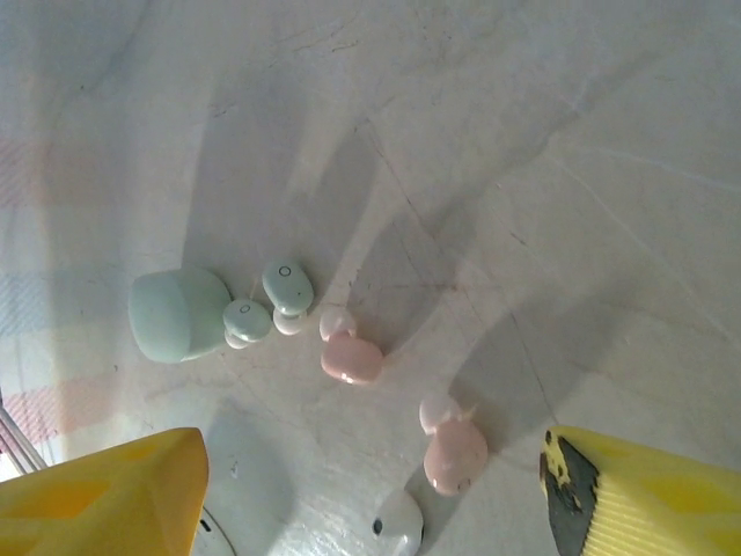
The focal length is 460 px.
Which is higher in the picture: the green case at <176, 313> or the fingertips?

the green case at <176, 313>

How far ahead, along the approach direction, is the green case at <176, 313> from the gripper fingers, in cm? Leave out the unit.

9.3

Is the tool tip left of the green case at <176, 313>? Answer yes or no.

no

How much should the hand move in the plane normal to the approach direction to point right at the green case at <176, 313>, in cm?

7.9 to the left; 2.2 down

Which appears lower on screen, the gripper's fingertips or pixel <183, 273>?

the gripper's fingertips

